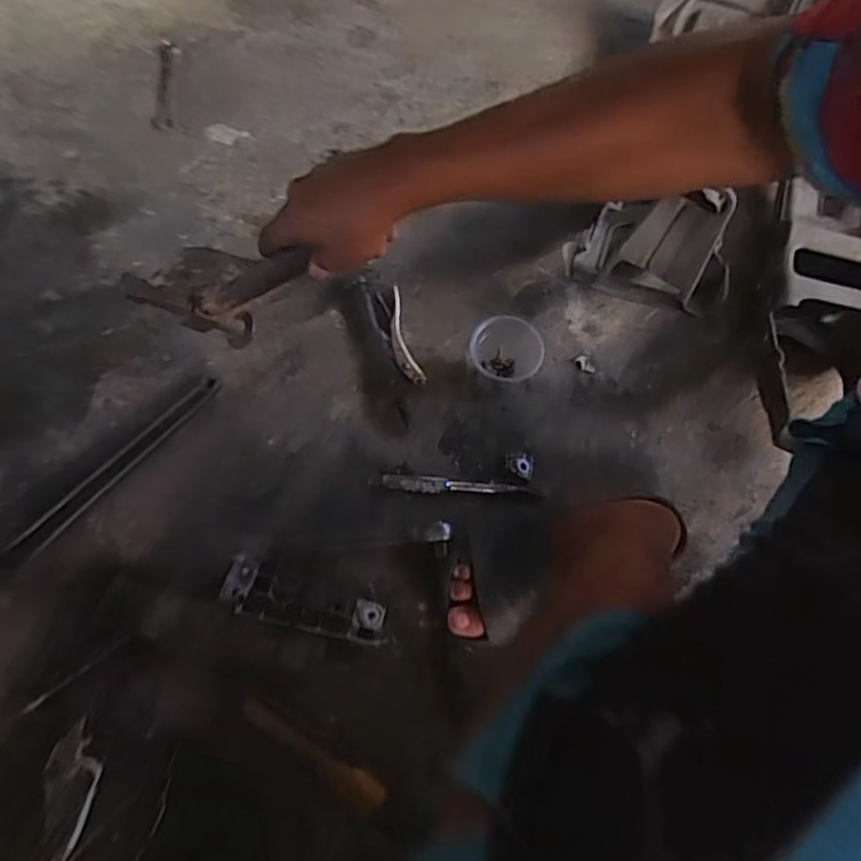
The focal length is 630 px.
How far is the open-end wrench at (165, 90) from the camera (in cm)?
94.7
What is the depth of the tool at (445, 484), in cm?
69.0
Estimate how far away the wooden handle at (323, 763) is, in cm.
59.6
